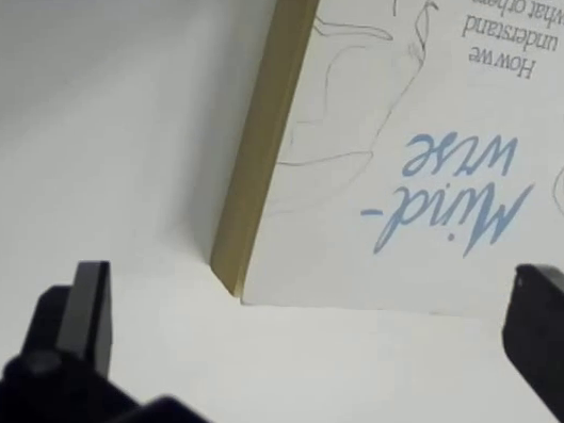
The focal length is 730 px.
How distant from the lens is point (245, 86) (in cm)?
24.7

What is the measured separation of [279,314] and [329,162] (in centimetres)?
7.2

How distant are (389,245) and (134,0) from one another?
121mm

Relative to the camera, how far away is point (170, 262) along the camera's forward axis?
25.8cm

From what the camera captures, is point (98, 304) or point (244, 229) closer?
point (98, 304)

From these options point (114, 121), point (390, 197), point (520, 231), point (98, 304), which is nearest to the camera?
point (98, 304)

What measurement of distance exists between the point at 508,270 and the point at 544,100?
64mm

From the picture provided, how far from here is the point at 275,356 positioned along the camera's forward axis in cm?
29.1

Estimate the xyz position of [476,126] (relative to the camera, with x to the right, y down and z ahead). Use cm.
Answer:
(6.5, -2.9, 26.3)

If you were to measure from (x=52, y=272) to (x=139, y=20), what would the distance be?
89 millimetres

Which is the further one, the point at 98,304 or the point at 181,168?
the point at 181,168

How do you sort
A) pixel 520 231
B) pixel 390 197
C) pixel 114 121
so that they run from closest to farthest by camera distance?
pixel 114 121, pixel 390 197, pixel 520 231

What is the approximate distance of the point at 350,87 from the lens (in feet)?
0.783

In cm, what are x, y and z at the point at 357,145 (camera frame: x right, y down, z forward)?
(2.4, -2.2, 24.6)

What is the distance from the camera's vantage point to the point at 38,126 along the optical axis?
222 millimetres

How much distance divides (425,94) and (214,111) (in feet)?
0.228

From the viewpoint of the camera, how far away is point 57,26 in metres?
0.214

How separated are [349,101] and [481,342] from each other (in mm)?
145

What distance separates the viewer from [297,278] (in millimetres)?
251

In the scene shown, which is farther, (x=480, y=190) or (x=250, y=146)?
(x=480, y=190)

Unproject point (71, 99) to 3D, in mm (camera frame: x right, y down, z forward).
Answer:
(-66, -36, 223)

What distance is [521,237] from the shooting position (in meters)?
0.289

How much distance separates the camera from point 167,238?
0.834 ft
